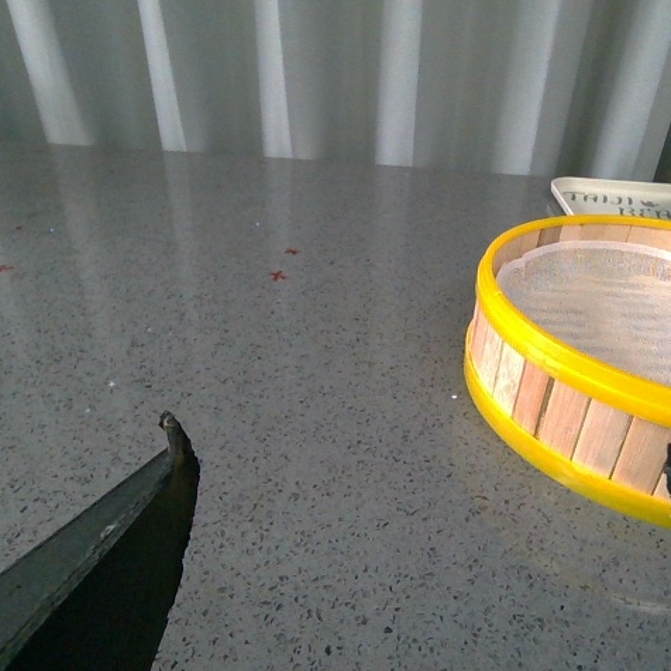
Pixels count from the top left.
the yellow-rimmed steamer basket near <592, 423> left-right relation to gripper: right
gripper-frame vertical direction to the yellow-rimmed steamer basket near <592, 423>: down
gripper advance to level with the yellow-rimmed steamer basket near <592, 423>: 11.2 cm
